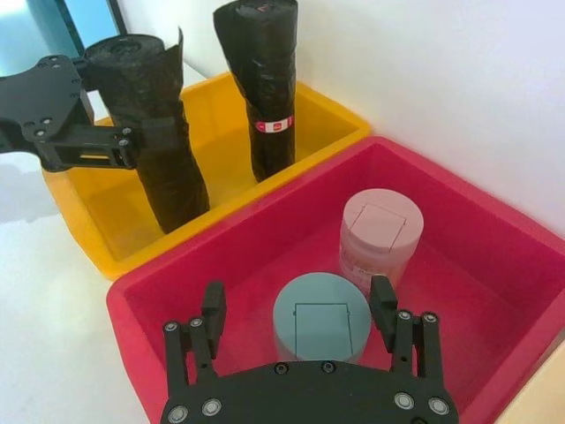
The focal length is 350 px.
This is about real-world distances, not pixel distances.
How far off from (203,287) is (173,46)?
15.9cm

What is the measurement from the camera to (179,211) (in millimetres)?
283

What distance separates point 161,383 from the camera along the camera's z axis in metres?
0.166

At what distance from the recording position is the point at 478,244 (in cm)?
25.2

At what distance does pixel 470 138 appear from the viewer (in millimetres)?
241

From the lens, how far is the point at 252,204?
9.62 inches

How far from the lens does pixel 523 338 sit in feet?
0.577

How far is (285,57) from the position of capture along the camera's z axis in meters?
0.251

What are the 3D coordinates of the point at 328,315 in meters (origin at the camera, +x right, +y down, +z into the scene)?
(0.022, 0.051, 0.171)

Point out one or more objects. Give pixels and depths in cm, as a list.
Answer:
- grey-blue lidded jar (320, 329): 16.6 cm
- taller labelled roll (265, 79): 25.7 cm
- pink lidded jar (380, 231): 20.7 cm

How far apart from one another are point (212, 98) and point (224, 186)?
0.101 metres

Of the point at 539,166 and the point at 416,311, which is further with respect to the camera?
the point at 416,311

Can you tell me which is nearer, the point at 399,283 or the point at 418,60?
the point at 418,60

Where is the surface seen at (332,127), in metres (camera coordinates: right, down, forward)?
(0.046, -0.080, 0.329)

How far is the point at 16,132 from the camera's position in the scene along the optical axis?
194 millimetres

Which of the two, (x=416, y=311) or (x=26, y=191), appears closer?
(x=416, y=311)

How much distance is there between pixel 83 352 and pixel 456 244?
0.294 metres

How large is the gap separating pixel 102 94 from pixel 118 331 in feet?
0.452
